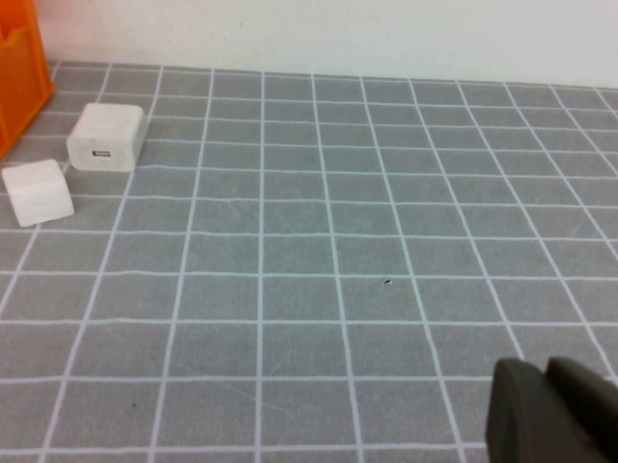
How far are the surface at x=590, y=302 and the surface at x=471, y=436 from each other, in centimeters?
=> The distance is about 13.4cm.
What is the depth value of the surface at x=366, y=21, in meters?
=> The depth is 0.542m.
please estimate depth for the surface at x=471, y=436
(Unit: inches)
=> It's about 11.3in away.
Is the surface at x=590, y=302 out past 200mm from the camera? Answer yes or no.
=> Yes
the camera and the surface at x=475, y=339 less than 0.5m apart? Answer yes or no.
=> Yes
